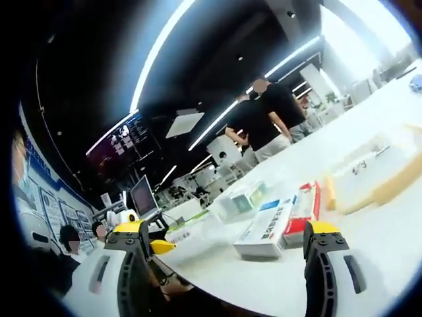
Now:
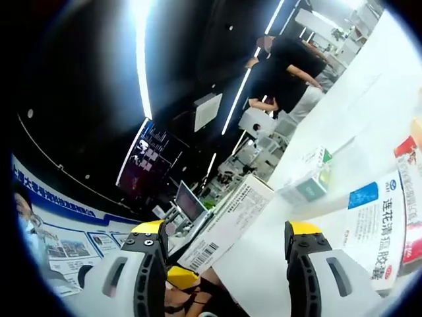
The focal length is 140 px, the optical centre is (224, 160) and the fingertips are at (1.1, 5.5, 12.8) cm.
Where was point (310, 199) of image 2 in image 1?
[241, 211]
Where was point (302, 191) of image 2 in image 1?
[236, 203]
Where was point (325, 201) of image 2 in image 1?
[250, 213]
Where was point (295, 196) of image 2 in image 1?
[230, 205]
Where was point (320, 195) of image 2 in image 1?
[248, 209]
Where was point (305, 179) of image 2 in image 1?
[239, 194]
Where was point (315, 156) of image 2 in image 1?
[253, 183]
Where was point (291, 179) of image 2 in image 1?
[231, 192]
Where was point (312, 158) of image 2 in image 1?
[251, 184]
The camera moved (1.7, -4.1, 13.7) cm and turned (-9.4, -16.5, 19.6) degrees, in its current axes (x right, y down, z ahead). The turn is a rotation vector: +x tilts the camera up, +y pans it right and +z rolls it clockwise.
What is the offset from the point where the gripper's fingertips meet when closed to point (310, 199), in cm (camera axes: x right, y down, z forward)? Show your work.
Match in image 1: (241, 211)
Lens distortion: too large to triangulate
Estimated depth ≈ 24.9 cm
Right of the camera ≈ 18.5 cm
Down from the camera ≈ 8.4 cm
Offset = (right, down, depth) − fingertips = (18.5, 8.4, 24.9) − (1.1, 5.5, 12.8) = (17.4, 2.9, 12.1) cm
Is that point where the fingertips would close? no
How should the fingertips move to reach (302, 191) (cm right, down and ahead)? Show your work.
Match in image 1: (236, 203)
Lens distortion: too large to triangulate
Estimated depth ≈ 25.3 cm
Right of the camera ≈ 16.2 cm
Down from the camera ≈ 6.5 cm
Offset = (right, down, depth) − fingertips = (16.2, 6.5, 25.3) − (1.1, 5.5, 12.8) = (15.1, 1.0, 12.5) cm
Is that point where the fingertips would close? no
